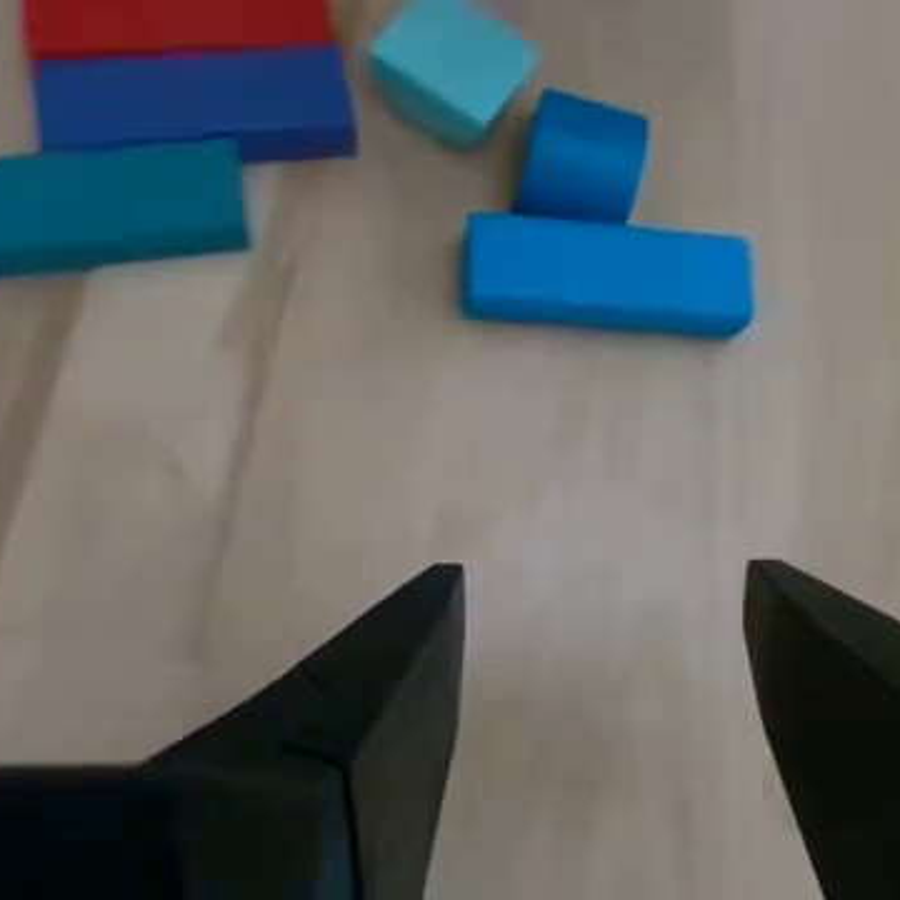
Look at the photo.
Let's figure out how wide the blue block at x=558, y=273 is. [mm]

Approximately 26 millimetres.

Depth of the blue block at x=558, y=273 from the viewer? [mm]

The blue block at x=558, y=273 sits about 205 millimetres away.

